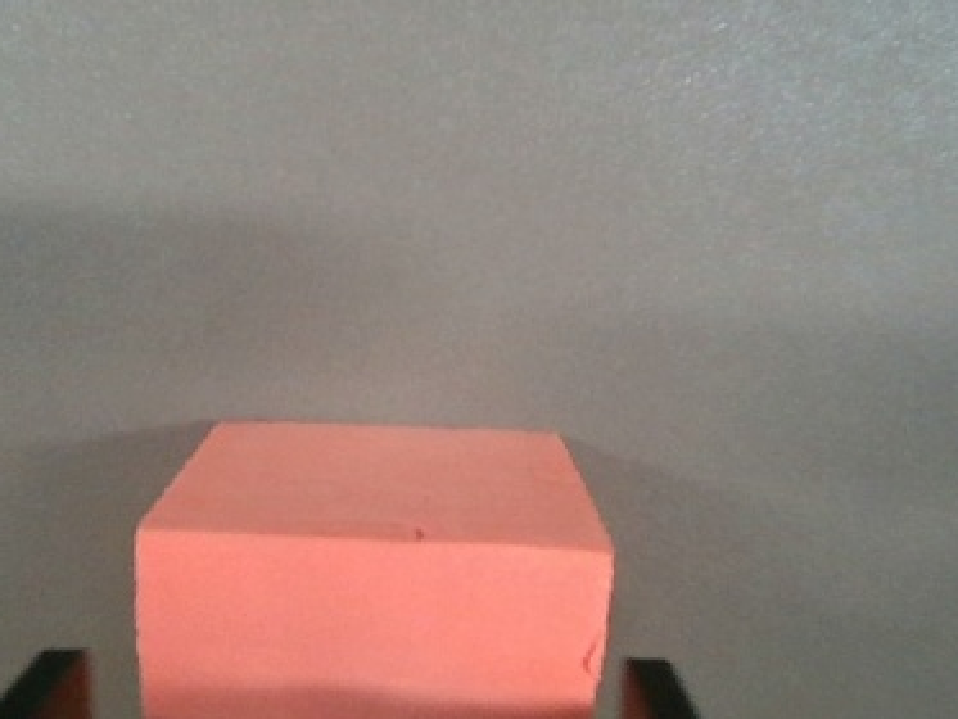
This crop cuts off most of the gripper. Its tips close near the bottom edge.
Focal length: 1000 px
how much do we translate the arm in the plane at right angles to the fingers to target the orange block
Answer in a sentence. That's 0.2 in right and 1.3 in up.
